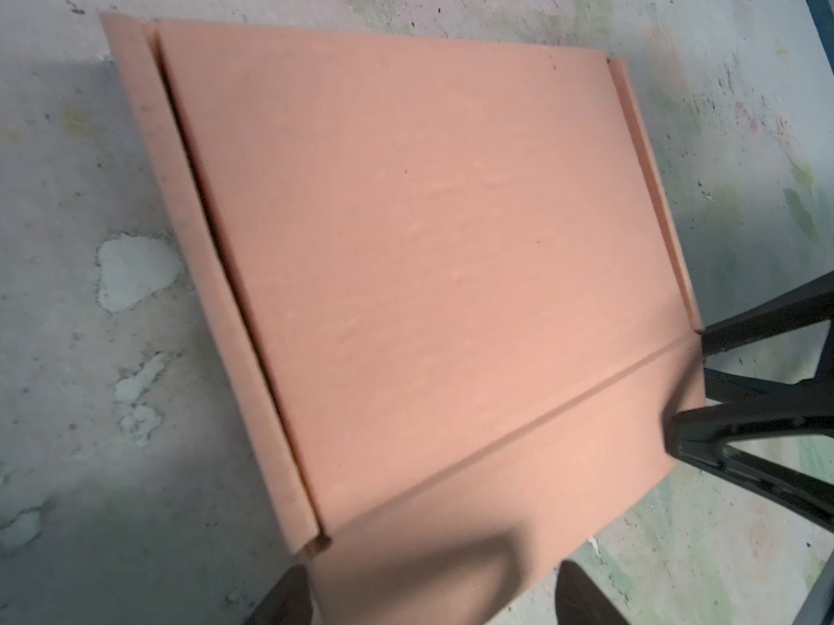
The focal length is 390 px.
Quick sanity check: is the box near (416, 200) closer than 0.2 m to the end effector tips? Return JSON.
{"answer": true}

